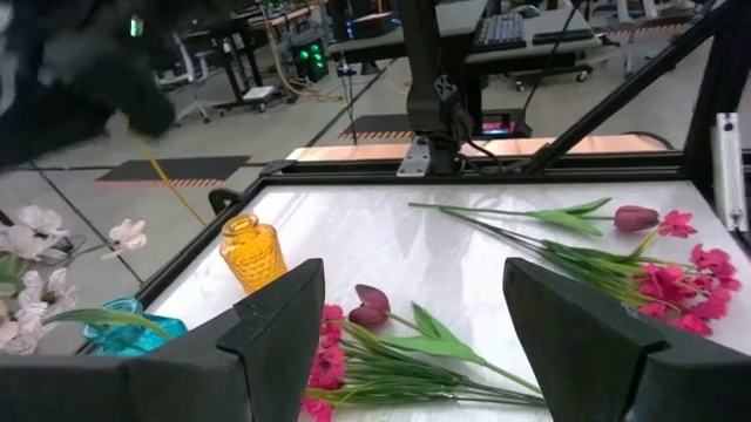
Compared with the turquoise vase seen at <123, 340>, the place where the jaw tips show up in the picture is higher.
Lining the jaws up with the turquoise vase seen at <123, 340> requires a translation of 23 cm left and 16 cm down.
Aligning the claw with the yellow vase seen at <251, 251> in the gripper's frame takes 17 cm left and 15 cm down.
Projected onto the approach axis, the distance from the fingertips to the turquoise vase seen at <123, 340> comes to 18 cm.
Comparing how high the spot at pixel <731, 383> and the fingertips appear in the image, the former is lower.
